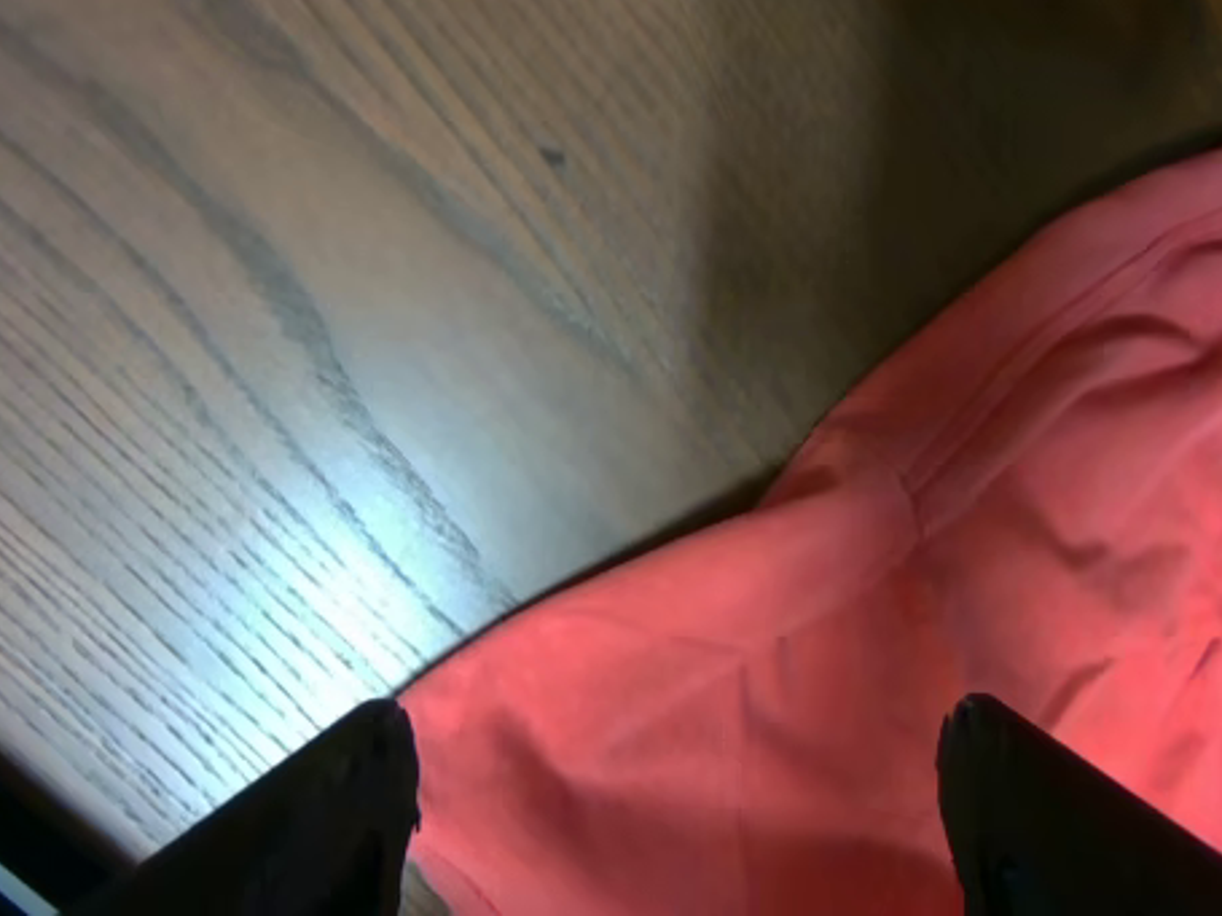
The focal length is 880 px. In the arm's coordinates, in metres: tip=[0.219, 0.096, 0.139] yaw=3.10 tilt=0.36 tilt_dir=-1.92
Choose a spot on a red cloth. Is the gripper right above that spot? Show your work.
Red cloth: pixel (1148, 514)
Where the gripper would land: (616, 491)
Offset right in the picture ≈ 0.157 m
Offset up in the picture ≈ -0.006 m
Picture right, in the arm's axes = (cos(yaw), sin(yaw)) = (cos(3.10), sin(3.10)) = (-0.999, 0.042)
Picture up, in the arm's axes = (-sin(yaw), cos(yaw)) = (-0.042, -0.999)
Move = offset right × picture right + offset up × picture up = 0.157 × (-0.999, 0.042) + (-0.006) × (-0.042, -0.999) = (-0.157, 0.013) m
New position = tip + move = (0.219, 0.096) + (-0.157, 0.013) = (0.062, 0.109) m
Distance to move = √((-0.157)² + 0.013²) = 0.158 m
Lined up (within 0.02 m)? 0.158 ≥ 0.02, so no
